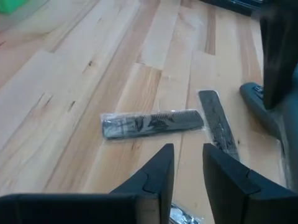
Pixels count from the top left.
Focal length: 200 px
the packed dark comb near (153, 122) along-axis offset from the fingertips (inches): 5
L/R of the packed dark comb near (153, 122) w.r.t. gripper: left
